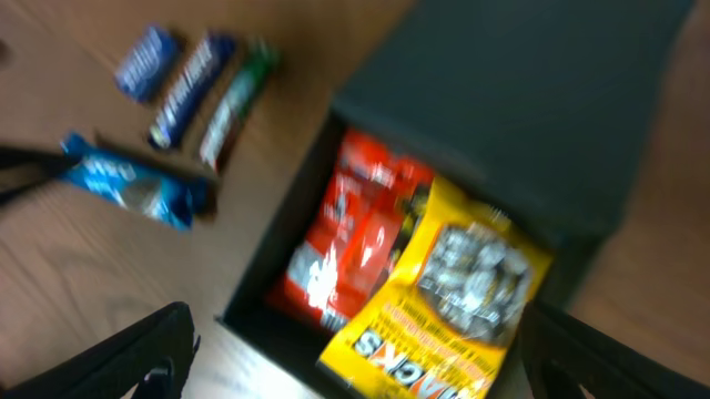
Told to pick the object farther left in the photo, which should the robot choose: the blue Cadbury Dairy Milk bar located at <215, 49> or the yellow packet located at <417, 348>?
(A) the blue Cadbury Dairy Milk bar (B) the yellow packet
A
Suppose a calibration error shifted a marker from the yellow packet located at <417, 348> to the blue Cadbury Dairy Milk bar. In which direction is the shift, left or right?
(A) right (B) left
B
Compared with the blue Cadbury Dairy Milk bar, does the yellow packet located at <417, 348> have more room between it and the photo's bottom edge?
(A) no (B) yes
A
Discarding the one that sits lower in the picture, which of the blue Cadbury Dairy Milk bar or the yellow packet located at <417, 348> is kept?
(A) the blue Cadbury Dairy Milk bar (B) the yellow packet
A
